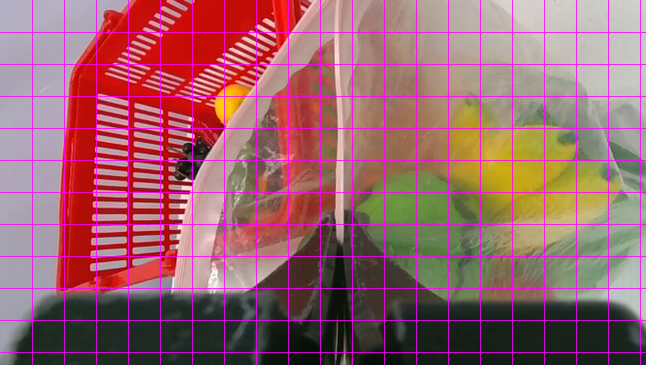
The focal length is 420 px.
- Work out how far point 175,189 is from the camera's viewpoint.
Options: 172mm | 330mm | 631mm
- 631mm
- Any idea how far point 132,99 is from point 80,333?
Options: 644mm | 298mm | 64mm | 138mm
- 644mm
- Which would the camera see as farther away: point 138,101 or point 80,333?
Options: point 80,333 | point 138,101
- point 138,101
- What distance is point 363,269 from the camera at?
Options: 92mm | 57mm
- 92mm
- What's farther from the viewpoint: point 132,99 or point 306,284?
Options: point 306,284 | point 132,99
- point 132,99
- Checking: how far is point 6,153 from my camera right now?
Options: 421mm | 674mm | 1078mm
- 674mm
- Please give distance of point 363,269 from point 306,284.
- 14mm
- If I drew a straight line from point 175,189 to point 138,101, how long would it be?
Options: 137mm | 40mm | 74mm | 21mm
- 137mm
